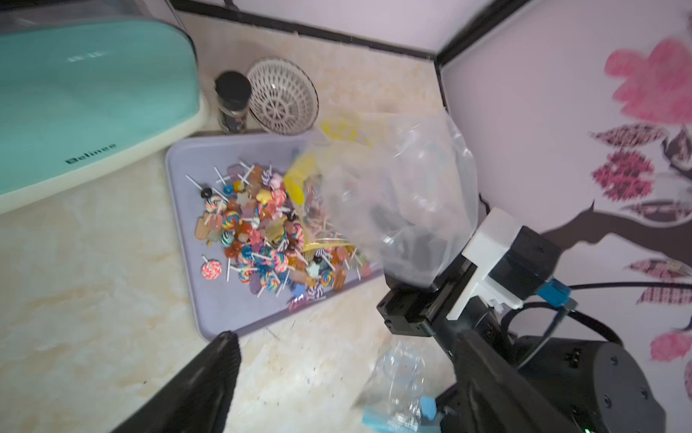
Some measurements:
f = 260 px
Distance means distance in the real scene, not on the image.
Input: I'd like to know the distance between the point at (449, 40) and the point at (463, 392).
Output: 82.0 cm
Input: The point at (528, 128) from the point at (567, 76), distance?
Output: 11.2 cm
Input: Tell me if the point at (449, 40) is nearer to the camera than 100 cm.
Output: Yep
